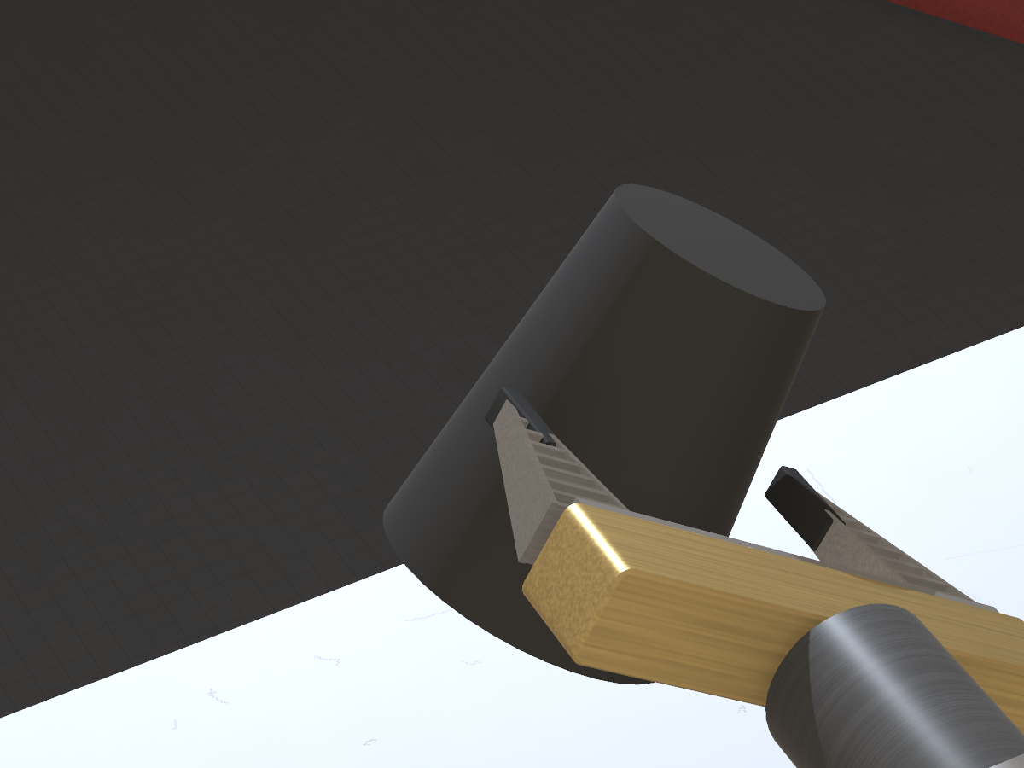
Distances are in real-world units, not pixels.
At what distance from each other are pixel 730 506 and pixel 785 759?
0.336 m

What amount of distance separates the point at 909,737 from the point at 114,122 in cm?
245.4

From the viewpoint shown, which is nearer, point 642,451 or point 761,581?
point 761,581

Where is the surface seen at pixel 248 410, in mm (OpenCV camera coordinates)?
(-218, 22, 2697)

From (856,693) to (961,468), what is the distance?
21.85 inches

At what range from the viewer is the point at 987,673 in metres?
0.753

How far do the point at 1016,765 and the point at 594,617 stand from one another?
0.095 metres

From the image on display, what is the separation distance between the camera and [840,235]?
2.841 meters

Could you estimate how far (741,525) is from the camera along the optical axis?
48.30 inches

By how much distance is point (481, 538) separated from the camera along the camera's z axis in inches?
31.28

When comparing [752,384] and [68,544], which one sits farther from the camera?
[68,544]

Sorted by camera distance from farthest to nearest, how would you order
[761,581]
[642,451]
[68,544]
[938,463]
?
[68,544]
[938,463]
[642,451]
[761,581]

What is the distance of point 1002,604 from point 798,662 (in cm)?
48.1

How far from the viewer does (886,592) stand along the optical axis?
2.483 ft

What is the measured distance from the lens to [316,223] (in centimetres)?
291.4

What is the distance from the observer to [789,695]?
0.713 m

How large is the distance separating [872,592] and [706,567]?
5.7 centimetres

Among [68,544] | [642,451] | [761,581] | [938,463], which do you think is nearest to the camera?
[761,581]

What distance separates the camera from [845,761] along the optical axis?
27.34 inches

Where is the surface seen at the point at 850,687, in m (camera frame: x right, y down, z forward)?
(0.073, 0.065, 0.701)

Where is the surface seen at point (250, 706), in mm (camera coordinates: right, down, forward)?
(-93, 115, 1165)

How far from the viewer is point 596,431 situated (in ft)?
2.573
